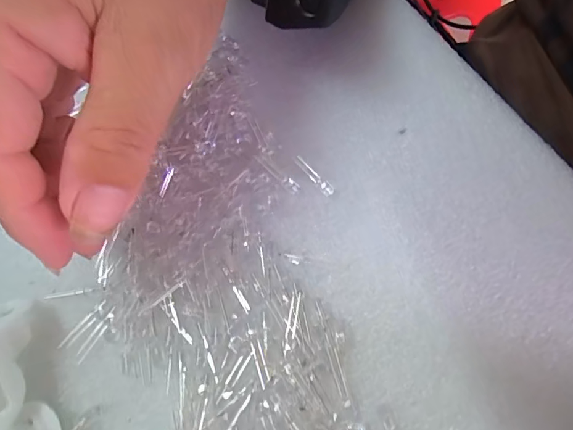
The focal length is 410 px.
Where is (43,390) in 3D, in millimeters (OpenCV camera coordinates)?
(-92, 66, 173)

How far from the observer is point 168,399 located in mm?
163

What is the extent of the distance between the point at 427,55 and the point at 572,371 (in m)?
0.147

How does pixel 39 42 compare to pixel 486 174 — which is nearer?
pixel 39 42

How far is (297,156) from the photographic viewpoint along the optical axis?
0.606 feet

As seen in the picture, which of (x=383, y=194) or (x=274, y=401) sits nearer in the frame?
(x=274, y=401)

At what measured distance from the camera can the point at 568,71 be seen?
0.224 meters

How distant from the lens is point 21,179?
12.0cm

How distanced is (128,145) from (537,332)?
0.516 ft

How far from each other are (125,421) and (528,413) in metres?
0.146

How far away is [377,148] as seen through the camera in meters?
0.184

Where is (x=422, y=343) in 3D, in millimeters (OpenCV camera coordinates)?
(52, 48, 158)

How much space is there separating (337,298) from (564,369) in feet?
0.280

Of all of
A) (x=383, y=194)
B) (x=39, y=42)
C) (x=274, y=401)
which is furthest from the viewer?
(x=383, y=194)

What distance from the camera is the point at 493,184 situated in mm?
172

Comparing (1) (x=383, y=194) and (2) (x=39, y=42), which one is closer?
(2) (x=39, y=42)

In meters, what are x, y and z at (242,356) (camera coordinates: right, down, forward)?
(-0.016, 0.052, 0.163)

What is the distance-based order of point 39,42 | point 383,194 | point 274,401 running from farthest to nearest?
point 383,194 → point 274,401 → point 39,42

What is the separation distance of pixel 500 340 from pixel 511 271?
27 mm

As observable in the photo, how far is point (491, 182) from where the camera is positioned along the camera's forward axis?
0.172 meters

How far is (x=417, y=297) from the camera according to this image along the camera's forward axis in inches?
6.43

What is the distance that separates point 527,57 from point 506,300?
19.7 centimetres

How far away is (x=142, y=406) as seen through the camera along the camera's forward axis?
0.166 meters
